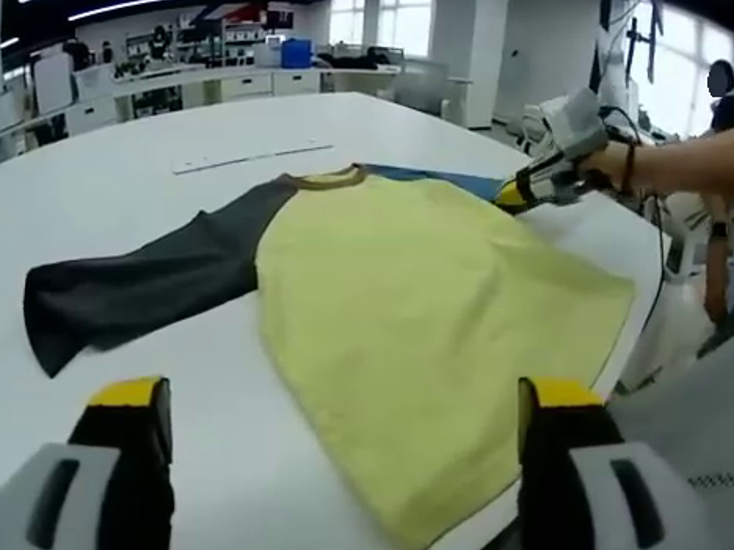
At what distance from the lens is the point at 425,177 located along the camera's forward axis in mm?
481

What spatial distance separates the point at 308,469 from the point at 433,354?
0.12 meters

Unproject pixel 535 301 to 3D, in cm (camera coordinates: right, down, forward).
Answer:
(16.1, 2.8, 28.8)

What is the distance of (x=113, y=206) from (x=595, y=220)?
756mm

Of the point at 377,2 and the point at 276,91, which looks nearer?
the point at 276,91

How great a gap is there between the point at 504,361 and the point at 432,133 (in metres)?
0.63

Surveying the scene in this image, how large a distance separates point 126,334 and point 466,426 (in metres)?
0.26

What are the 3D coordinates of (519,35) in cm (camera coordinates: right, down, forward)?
(236.6, -342.5, 353.8)

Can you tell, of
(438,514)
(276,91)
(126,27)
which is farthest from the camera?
(126,27)

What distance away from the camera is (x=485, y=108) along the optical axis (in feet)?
13.00

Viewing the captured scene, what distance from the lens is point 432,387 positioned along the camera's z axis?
21.2 cm

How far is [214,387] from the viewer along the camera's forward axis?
7.66 inches

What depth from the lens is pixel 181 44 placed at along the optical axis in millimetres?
3948

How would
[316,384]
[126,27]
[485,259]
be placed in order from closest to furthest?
[316,384]
[485,259]
[126,27]

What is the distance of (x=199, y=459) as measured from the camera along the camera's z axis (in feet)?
0.50

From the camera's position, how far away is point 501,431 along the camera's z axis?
18.5 cm

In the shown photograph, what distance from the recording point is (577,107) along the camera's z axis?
0.882 ft

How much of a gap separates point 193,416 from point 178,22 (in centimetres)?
670.2

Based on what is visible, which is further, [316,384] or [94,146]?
[94,146]

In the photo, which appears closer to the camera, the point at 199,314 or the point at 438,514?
the point at 438,514

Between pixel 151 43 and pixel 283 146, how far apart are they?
5913 millimetres

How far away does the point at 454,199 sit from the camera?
1.377ft

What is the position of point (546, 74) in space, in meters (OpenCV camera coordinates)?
(2.622, -2.723, 3.532)
